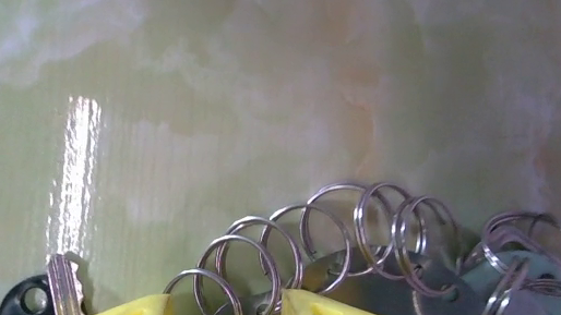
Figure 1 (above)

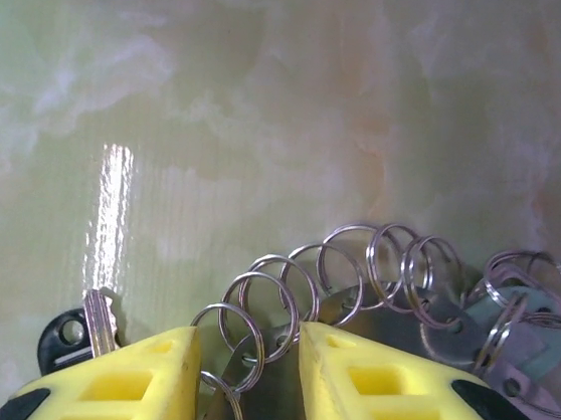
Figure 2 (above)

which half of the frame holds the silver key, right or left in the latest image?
Left
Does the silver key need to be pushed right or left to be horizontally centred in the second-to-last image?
Right
